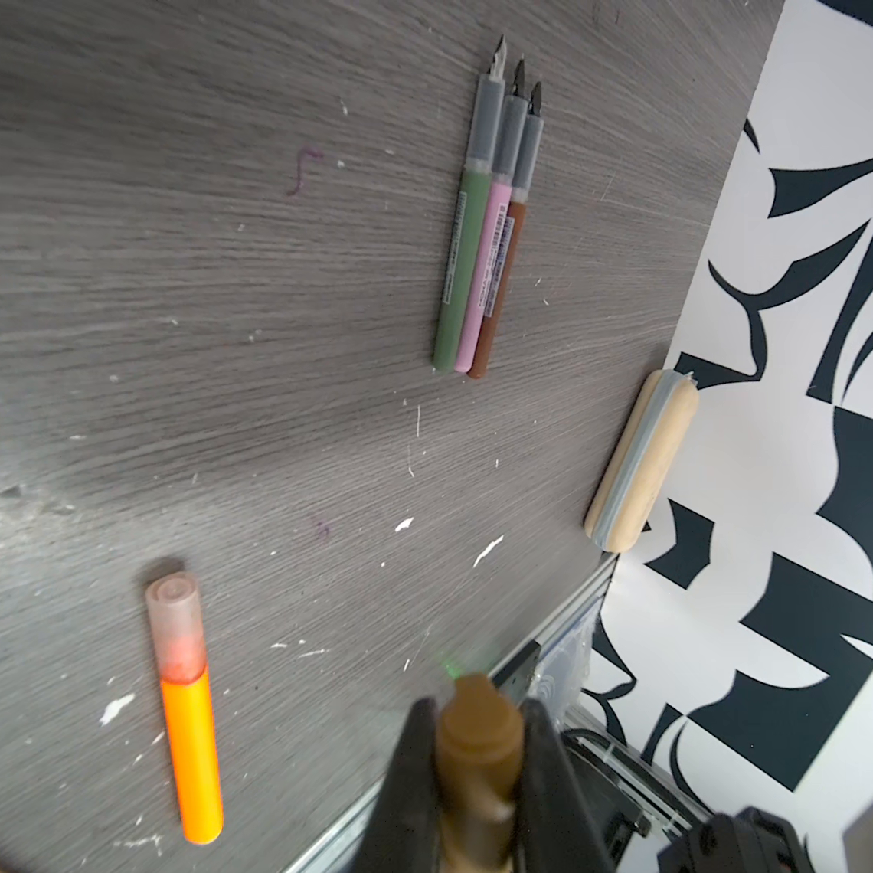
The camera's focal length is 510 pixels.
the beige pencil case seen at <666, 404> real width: 5.4 centimeters.
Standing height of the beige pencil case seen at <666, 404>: 4.1 centimeters.
